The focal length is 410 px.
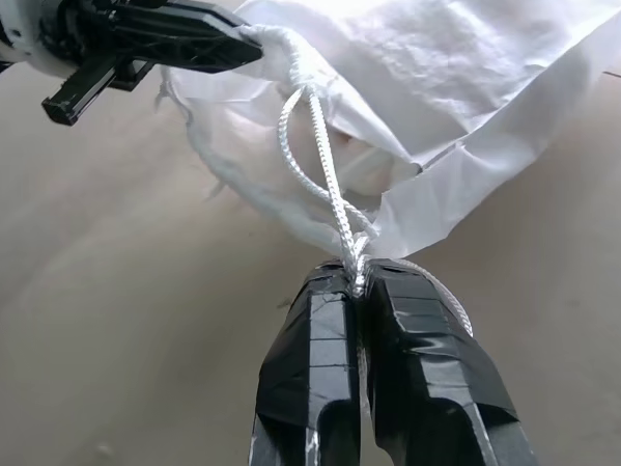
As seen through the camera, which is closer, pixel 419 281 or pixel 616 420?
pixel 419 281

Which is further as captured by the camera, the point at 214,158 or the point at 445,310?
the point at 214,158

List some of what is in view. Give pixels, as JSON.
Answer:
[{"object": "white cord", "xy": [326, 179]}]

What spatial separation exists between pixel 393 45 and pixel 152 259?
0.18 meters

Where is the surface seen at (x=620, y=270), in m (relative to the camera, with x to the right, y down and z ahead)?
(0.118, 0.014, 0.154)

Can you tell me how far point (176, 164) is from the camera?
28.4 cm

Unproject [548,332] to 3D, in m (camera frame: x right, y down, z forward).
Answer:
(0.089, 0.037, 0.151)

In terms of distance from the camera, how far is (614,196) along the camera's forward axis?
168mm

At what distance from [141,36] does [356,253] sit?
6.13 inches

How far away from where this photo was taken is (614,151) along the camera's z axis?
180mm

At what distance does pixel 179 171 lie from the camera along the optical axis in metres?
0.28

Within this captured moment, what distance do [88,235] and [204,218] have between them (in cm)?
9.6

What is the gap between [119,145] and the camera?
32.2 centimetres

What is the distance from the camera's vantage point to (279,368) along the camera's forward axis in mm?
62

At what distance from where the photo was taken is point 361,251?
0.10m

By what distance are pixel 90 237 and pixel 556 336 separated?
276 mm

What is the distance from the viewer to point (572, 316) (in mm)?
151

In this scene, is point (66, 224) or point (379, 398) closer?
point (379, 398)
